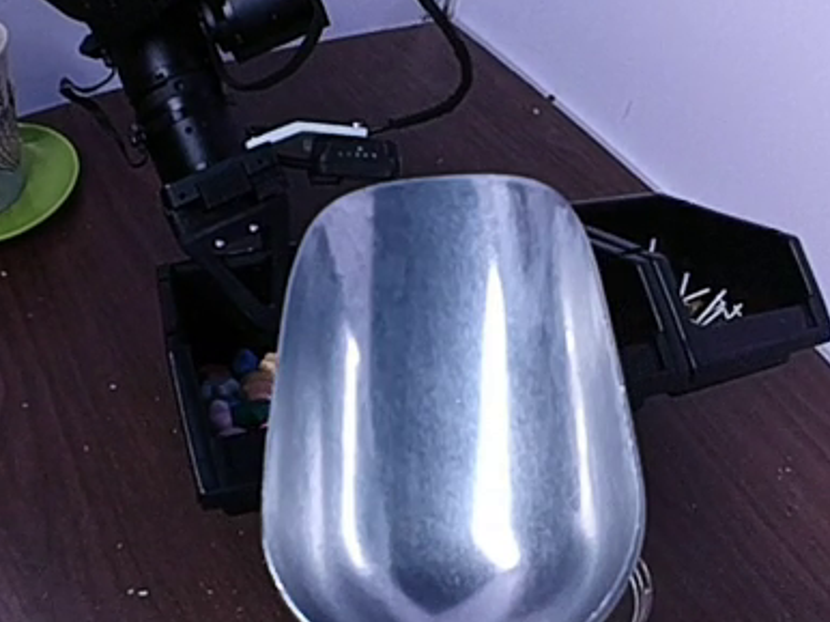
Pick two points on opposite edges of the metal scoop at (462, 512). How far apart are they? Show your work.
Actual size ≈ 5.5 cm
Opposite edges: (263, 512), (644, 512)
Size in the image = 644 - 263 = 381 px
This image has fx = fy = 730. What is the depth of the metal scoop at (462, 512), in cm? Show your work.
Distance from the camera = focal length · actual size / size in the image = 730 · 5.5 / 381 = 10.5 cm
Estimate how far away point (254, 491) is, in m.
0.282
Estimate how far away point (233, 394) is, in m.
0.388
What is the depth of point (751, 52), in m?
0.594
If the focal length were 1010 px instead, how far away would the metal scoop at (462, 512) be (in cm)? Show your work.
Distance from the camera = focal length · actual size / size in the image = 1010 · 5.5 / 381 = 14.6 cm
